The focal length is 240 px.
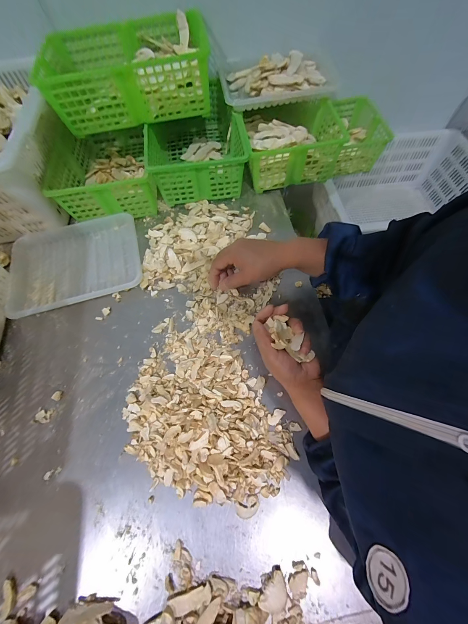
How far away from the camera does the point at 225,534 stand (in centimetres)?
31.6

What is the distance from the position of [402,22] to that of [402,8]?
0.06 metres

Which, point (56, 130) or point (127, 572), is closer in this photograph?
point (127, 572)

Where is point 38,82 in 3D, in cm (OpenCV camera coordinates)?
(-36.6, -42.8, 46.4)

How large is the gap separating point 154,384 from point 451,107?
132.9 cm

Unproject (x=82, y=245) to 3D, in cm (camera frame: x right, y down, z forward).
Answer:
(-35.2, -15.3, 56.2)

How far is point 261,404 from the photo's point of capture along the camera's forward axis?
0.38 m

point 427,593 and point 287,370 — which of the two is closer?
point 427,593

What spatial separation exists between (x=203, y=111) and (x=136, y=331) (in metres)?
0.51

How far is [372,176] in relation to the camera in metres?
0.98

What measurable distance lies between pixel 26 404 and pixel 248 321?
1.354 ft

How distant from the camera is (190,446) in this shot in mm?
349

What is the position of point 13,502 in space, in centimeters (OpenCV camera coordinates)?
(-32.7, 28.4, 34.7)

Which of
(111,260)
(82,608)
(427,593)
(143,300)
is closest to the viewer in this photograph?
(427,593)

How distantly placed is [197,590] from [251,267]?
44.5 centimetres

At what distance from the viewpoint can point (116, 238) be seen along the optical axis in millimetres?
567

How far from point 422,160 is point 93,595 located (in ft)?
4.82

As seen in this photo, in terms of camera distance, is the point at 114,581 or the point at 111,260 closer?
the point at 114,581

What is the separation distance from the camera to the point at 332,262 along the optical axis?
1.177ft

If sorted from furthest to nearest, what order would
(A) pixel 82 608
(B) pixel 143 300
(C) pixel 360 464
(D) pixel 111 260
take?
(D) pixel 111 260, (B) pixel 143 300, (A) pixel 82 608, (C) pixel 360 464

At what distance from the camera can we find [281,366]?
0.34 metres

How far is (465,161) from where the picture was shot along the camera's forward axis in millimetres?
856

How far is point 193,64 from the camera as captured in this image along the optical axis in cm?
49.1
